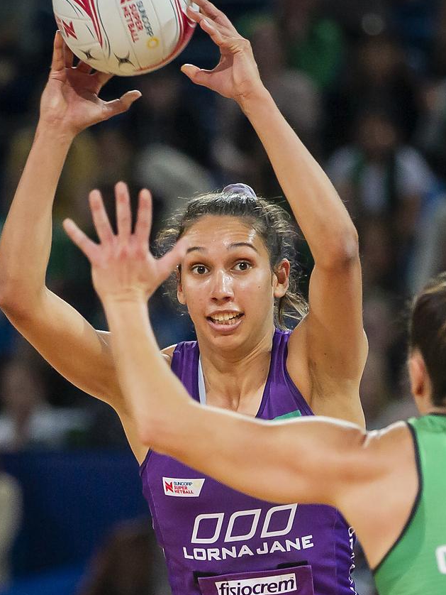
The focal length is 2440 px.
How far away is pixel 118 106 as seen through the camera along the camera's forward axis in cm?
686

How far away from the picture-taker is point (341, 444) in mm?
4682

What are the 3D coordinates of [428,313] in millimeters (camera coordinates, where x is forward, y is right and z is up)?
(4708, 397, -31)

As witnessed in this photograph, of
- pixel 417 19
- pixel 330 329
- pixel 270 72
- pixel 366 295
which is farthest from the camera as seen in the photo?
pixel 417 19

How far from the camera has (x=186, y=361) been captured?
22.3 ft

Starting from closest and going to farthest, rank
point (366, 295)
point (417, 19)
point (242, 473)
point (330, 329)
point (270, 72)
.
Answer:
point (242, 473)
point (330, 329)
point (366, 295)
point (270, 72)
point (417, 19)

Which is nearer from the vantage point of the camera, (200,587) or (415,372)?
(415,372)

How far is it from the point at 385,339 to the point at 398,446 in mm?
8913

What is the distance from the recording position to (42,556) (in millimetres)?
13909

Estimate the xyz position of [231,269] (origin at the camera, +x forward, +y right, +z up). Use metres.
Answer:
(6.50, 0.02, 0.07)

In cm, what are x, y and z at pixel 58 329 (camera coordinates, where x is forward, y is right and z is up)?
(653, -44, -9)

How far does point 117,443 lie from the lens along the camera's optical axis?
45.8 feet

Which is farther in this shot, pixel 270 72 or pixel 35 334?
pixel 270 72

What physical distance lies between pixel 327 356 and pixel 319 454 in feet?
5.26

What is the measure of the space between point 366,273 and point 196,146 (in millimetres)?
2779

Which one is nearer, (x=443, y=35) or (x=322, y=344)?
(x=322, y=344)

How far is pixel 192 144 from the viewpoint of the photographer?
16477 millimetres

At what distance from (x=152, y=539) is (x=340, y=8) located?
688 centimetres

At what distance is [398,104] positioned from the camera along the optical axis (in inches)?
631

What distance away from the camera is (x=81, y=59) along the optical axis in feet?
22.5

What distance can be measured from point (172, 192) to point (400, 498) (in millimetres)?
11244

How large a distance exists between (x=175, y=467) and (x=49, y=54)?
12.9m

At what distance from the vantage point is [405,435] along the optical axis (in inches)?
183
